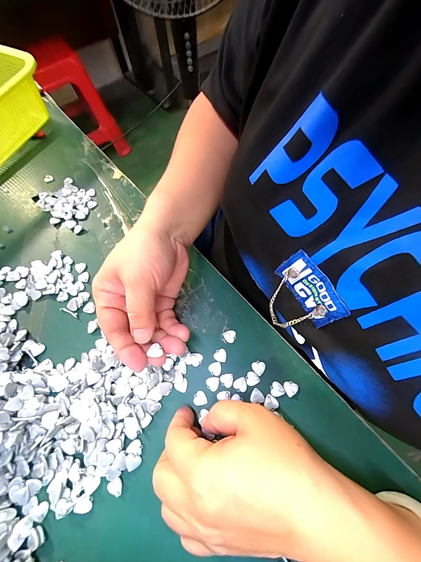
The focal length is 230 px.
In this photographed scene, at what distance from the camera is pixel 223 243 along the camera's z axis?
0.334 meters

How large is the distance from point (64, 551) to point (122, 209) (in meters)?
0.328

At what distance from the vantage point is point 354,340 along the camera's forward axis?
14.7 centimetres

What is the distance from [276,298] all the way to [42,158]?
402 mm

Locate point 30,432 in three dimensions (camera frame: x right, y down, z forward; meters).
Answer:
(-0.157, 0.132, 0.202)

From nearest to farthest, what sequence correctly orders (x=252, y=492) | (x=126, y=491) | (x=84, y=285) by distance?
(x=252, y=492)
(x=126, y=491)
(x=84, y=285)

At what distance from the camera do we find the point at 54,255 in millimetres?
278

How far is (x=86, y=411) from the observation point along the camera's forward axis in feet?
0.660

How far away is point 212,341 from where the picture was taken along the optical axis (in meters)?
0.231

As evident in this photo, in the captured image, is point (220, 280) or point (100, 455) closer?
point (100, 455)

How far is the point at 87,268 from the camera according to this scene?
0.900 ft

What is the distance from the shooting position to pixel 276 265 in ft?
0.588

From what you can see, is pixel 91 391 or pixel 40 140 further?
pixel 40 140

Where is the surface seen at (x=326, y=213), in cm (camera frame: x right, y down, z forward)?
(7.1, -4.1, 14.2)

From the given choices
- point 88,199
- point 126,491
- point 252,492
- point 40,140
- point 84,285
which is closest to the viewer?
point 252,492

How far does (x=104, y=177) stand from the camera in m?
0.331

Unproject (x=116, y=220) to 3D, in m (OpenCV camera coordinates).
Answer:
(-0.122, -0.079, 0.299)

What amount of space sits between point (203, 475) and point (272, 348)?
12.1cm

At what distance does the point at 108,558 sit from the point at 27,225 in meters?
0.351

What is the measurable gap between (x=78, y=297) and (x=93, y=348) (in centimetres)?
6.1

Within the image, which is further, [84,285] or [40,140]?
[40,140]

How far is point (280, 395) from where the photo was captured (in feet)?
0.677

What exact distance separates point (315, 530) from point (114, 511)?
15.4cm
